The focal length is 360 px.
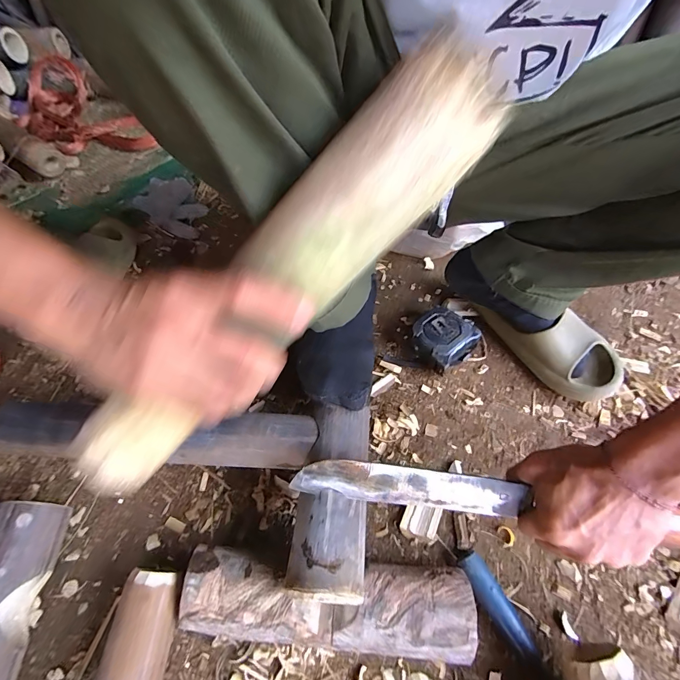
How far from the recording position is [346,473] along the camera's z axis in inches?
13.16

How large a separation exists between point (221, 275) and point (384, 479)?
0.232 metres

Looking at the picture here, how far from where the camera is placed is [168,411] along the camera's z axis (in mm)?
253

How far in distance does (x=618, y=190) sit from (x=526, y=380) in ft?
0.872

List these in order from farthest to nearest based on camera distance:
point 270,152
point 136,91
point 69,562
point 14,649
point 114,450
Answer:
1. point 69,562
2. point 14,649
3. point 114,450
4. point 270,152
5. point 136,91

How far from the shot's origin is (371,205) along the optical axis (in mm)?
207

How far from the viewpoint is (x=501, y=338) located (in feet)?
1.737

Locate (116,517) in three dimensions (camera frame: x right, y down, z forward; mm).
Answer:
(-264, 210, 426)

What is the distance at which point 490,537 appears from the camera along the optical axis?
40.6 centimetres

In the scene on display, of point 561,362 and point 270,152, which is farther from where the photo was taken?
point 561,362

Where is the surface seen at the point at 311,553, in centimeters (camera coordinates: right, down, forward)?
(-2.5, 18.2, 30.9)

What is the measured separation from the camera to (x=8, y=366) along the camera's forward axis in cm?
53.0

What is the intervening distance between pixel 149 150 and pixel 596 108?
0.890 metres

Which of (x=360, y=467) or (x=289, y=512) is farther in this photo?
(x=289, y=512)

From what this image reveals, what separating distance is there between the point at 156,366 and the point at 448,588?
1.088 feet

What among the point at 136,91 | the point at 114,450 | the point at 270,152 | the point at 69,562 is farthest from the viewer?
the point at 69,562

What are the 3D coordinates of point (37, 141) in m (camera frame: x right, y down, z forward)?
(-0.637, -0.417, 0.758)

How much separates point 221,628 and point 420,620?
0.595 ft

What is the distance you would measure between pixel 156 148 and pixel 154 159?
5.0 centimetres

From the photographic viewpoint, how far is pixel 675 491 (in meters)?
0.248

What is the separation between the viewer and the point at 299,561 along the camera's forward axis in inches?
12.22

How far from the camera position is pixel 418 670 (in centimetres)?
34.7

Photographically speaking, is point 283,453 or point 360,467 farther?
point 283,453
